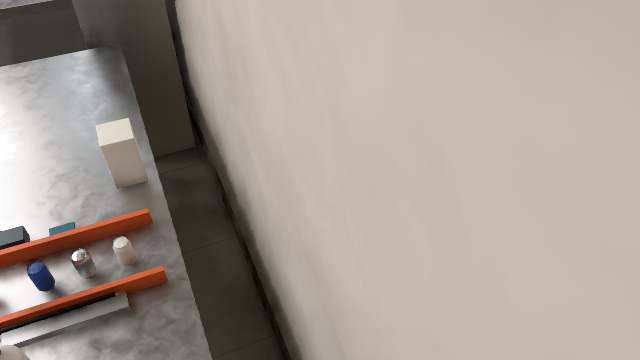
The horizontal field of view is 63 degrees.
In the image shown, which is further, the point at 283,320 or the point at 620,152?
the point at 283,320

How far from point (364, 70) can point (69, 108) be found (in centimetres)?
180.9

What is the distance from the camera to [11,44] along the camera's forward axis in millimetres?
3375

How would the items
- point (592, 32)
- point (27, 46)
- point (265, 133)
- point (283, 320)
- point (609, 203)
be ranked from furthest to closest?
point (27, 46) → point (283, 320) → point (265, 133) → point (609, 203) → point (592, 32)

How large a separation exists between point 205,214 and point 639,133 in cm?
267.6

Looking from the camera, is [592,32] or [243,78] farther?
[243,78]

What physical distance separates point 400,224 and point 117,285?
3.562 feet

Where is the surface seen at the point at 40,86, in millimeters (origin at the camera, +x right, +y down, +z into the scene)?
(-1191, -399, 2242)

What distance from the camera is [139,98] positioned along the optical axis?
2.838 meters

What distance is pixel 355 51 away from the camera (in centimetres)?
71.6

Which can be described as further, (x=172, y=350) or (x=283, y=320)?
(x=283, y=320)

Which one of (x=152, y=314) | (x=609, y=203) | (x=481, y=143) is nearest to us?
(x=609, y=203)

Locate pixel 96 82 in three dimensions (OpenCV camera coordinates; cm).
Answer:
(-96.4, -42.0, 226.7)

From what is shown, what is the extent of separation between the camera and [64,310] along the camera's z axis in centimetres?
149.0

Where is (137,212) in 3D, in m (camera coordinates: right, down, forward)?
(-0.594, 0.106, 1.711)

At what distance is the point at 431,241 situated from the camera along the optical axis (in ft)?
2.166

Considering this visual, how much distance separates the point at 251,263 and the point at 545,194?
218.2cm

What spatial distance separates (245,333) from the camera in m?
2.406

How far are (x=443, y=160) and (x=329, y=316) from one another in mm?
829

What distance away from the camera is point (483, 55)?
1.515 ft

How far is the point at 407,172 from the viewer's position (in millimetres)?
670

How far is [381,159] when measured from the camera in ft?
2.414

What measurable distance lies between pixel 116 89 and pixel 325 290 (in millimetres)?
1457
